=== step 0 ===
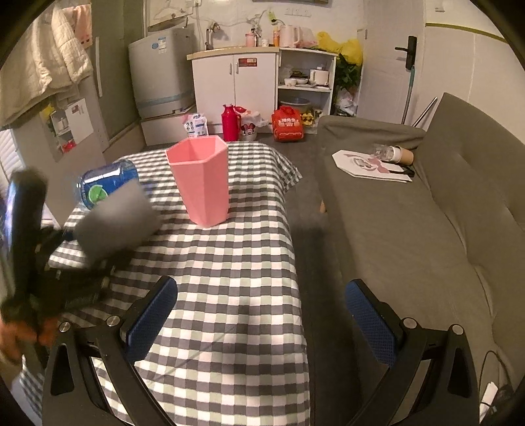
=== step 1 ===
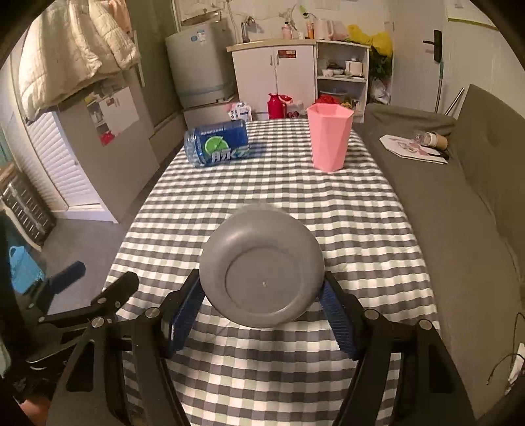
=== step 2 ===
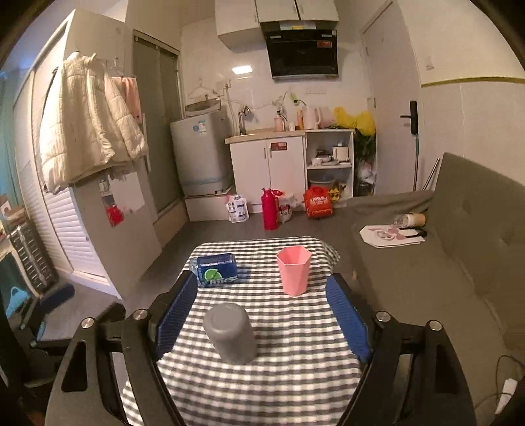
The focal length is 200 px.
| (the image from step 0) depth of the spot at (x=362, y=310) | 3.3 inches |
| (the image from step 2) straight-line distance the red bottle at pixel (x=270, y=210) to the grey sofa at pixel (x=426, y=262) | 48.2 inches |
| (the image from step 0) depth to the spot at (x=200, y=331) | 6.0 inches |
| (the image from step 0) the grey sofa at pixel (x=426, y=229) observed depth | 19.5 inches |
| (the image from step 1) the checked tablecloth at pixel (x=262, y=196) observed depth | 10.7 inches |
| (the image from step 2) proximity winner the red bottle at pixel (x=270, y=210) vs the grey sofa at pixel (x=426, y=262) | the grey sofa |
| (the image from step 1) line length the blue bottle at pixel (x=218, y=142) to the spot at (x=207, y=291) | 10.6 inches |
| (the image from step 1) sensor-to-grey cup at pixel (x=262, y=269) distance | 3.9 inches |
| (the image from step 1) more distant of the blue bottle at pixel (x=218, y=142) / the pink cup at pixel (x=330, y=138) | the blue bottle |
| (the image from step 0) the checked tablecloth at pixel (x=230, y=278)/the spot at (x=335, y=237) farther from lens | the spot at (x=335, y=237) |
